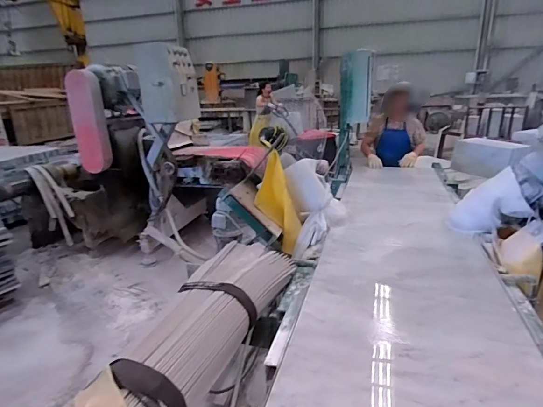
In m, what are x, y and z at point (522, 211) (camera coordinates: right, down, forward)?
(0.975, 0.032, 1.391)

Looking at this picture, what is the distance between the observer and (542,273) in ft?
4.29

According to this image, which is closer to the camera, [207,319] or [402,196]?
[207,319]

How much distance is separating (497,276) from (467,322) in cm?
34.7

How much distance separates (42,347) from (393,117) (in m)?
2.75

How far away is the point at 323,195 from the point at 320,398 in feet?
3.39

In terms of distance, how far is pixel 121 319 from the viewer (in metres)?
2.24

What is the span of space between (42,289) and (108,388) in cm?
193.4

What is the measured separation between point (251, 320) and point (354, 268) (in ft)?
1.33

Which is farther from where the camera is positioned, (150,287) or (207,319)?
(150,287)

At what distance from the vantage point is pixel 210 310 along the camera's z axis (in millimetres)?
1173

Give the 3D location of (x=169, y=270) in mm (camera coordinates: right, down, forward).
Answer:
(-748, 497, 2691)

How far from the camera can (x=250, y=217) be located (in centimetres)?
169.8

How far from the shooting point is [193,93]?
268.4 cm

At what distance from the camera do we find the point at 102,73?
236.1 centimetres

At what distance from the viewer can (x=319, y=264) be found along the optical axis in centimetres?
135.4

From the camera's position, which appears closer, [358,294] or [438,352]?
[438,352]

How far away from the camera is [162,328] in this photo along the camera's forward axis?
3.624 ft

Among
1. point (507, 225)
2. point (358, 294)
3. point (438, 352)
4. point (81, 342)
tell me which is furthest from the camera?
point (81, 342)

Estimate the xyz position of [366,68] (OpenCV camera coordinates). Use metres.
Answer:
(0.628, -0.890, 2.380)

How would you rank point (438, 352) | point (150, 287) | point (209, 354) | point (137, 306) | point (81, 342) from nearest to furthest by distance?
point (438, 352) → point (209, 354) → point (81, 342) → point (137, 306) → point (150, 287)

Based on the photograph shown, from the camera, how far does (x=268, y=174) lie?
1660mm

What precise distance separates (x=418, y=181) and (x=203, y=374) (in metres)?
2.03
